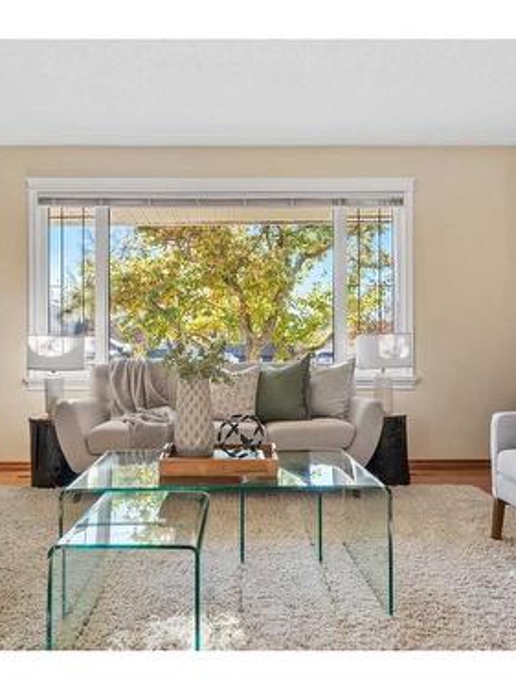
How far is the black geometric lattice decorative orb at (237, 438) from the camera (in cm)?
283.0
